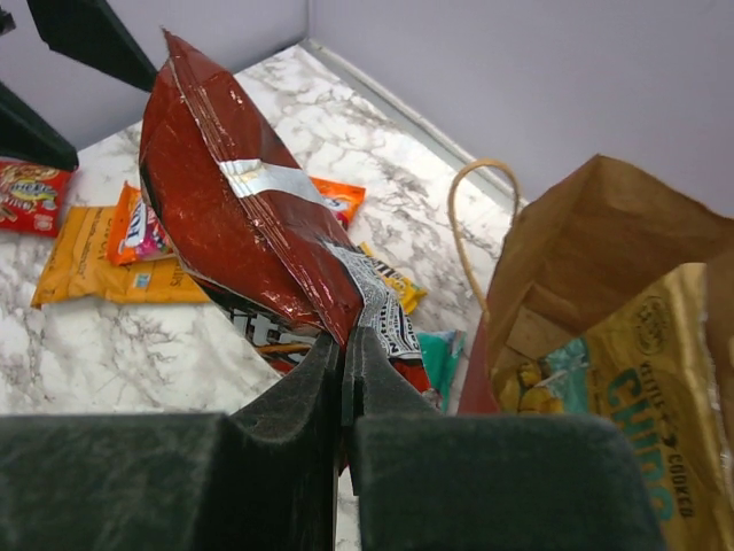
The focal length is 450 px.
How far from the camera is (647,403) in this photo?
1.096 feet

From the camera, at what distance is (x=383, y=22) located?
28.18 inches

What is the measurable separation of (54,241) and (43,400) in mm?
235

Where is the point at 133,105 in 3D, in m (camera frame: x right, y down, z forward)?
(-0.406, -0.297, 0.770)

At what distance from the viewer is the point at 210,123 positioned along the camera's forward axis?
0.143 m

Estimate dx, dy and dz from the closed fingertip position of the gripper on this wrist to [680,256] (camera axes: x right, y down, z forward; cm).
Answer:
(27.7, -3.6, 23.8)

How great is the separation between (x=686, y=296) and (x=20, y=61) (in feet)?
2.748

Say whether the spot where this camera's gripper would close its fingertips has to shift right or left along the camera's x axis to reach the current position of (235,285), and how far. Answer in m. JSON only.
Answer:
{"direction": "left", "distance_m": 0.036}

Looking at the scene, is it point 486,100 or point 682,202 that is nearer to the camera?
point 682,202

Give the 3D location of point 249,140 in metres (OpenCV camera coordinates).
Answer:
(-0.040, -0.046, 0.152)

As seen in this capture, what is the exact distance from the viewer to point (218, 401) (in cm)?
52.9

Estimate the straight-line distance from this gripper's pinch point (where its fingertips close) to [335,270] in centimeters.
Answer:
2.1

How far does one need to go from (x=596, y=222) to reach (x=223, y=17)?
27.66 inches

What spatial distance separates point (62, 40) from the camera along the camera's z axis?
247mm

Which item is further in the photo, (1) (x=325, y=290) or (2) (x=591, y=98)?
(2) (x=591, y=98)

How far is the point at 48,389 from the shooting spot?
535 mm

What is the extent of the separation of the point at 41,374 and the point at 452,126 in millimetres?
670

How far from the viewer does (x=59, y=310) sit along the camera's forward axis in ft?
1.926

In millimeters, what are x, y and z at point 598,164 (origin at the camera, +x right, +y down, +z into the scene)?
(191, -94, 374)

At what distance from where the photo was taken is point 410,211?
0.668 m

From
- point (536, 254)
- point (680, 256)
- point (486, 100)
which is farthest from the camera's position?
point (486, 100)

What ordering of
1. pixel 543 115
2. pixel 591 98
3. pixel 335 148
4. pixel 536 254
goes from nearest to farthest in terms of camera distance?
pixel 536 254 → pixel 591 98 → pixel 543 115 → pixel 335 148

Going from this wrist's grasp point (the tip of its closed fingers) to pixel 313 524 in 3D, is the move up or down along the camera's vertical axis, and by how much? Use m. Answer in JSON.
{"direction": "down", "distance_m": 0.020}

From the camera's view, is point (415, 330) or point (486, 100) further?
point (486, 100)

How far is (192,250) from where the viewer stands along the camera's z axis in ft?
0.483

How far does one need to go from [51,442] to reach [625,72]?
0.567 meters

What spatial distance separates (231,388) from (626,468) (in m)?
0.550
